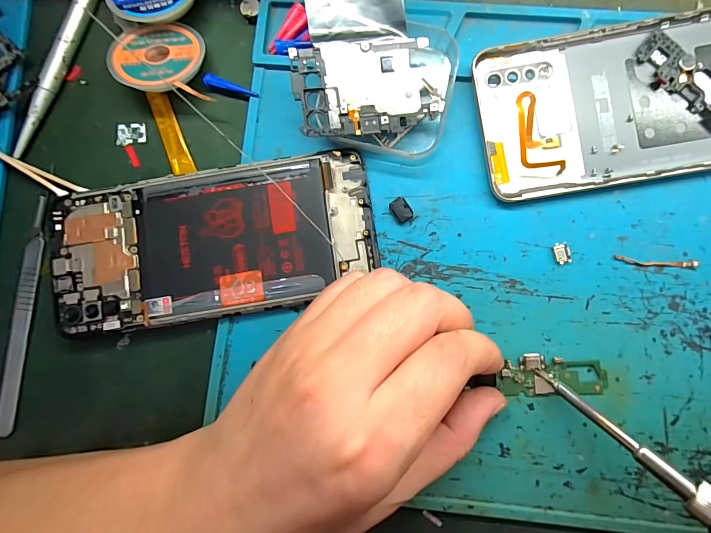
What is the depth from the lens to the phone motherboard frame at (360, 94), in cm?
17.4
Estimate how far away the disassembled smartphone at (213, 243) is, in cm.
18.2
